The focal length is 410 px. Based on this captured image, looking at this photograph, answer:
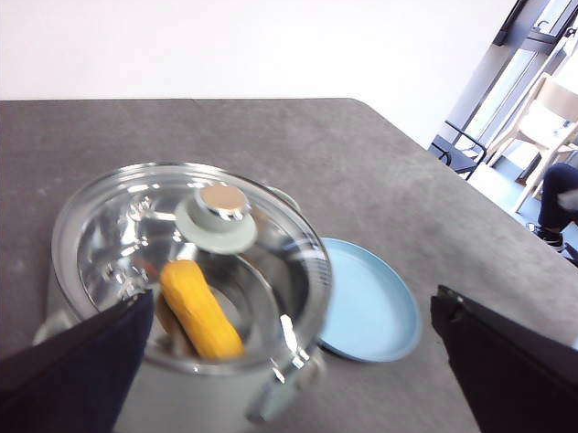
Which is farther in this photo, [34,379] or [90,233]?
[90,233]

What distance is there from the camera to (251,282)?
0.474 meters

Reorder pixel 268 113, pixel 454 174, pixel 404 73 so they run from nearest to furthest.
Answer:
pixel 268 113 < pixel 454 174 < pixel 404 73

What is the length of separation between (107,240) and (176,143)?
38.5 cm

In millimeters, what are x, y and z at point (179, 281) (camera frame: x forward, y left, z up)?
(391, 102, -61)

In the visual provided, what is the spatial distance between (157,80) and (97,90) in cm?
11.4

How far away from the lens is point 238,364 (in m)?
0.301

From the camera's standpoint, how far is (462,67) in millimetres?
1480

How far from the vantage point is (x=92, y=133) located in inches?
26.62

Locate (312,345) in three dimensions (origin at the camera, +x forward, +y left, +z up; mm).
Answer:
(357, -20, -111)

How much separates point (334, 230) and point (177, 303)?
35.7cm

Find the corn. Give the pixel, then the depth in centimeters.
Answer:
(199, 309), 38.0 centimeters

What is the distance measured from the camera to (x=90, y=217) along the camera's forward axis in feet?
1.194

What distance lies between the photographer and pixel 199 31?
802 mm

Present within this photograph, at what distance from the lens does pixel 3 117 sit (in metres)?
0.642

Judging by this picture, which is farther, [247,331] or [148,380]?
[247,331]

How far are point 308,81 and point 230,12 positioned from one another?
31.7 cm

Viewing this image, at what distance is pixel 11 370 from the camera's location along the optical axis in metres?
0.083
